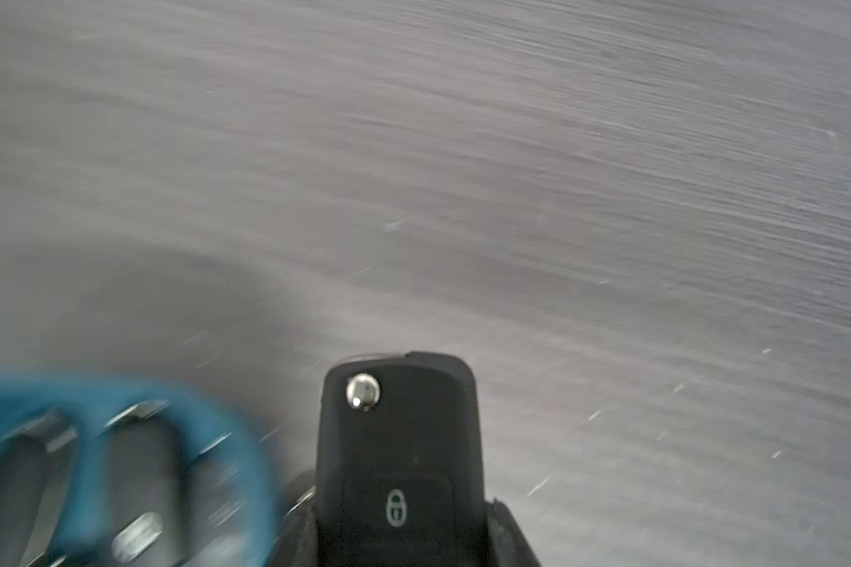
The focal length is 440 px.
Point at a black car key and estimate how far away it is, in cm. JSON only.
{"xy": [401, 486], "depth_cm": 7.8}
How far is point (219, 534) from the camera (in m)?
0.189
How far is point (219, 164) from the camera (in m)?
0.241
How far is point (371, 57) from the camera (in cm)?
25.5
